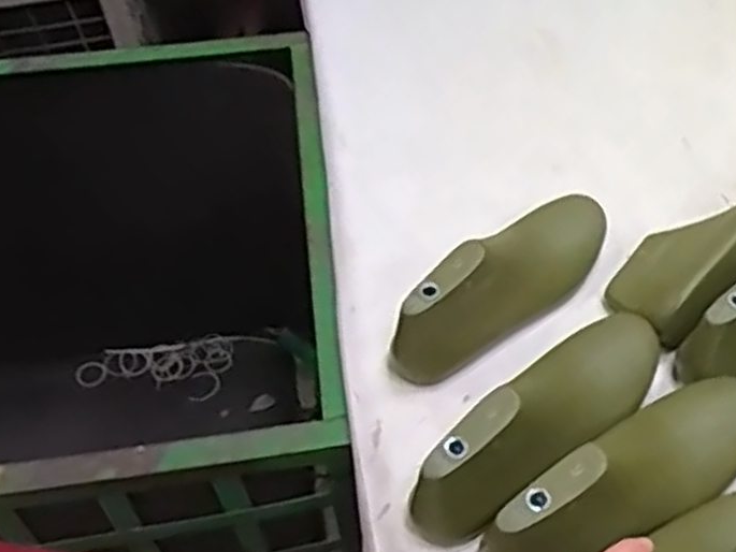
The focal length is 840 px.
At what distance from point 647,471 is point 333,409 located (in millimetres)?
270

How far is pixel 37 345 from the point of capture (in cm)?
137.9

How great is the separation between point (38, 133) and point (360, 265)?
1.634 feet

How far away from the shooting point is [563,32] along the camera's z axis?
1.082 m

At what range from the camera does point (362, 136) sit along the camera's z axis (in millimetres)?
902

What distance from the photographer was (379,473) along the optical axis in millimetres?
653

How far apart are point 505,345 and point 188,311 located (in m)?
0.716

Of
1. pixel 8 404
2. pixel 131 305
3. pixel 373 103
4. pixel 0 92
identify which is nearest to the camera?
pixel 373 103

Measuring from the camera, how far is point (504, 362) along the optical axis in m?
0.713

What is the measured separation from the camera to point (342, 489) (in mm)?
775

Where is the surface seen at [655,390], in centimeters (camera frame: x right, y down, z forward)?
(23.9, 9.5, 66.8)

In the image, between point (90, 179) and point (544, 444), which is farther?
point (90, 179)

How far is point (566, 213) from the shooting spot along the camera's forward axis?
0.790 metres

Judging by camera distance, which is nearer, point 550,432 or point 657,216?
point 550,432

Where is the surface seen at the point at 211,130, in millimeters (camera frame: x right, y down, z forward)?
(-187, -177, 1068)

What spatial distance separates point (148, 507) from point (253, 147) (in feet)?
1.606

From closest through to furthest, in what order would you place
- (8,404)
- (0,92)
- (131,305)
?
(0,92)
(131,305)
(8,404)

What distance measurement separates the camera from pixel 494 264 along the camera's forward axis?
0.737 metres

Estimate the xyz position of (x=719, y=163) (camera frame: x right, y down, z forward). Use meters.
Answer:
(0.370, -0.119, 0.849)

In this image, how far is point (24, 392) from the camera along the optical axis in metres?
1.423

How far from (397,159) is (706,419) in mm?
402

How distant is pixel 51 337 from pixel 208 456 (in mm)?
759

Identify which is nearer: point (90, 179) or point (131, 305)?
point (90, 179)
